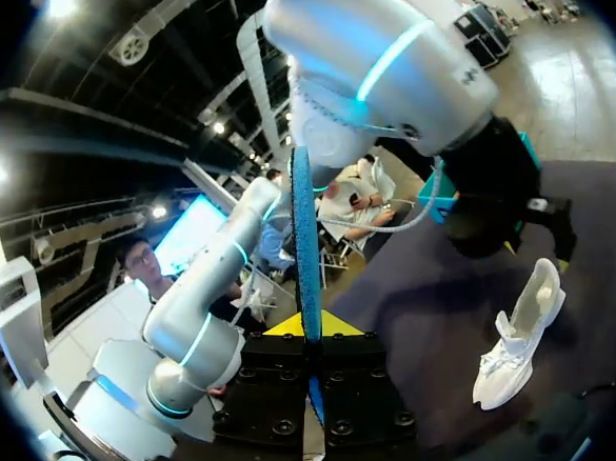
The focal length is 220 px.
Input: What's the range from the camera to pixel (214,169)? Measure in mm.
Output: 6887 mm
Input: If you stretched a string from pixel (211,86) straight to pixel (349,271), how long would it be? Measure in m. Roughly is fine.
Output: 5.53 m
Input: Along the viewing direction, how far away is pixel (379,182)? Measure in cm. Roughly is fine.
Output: 218 cm
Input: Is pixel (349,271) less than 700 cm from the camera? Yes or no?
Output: yes
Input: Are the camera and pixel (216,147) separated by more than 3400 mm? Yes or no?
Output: yes
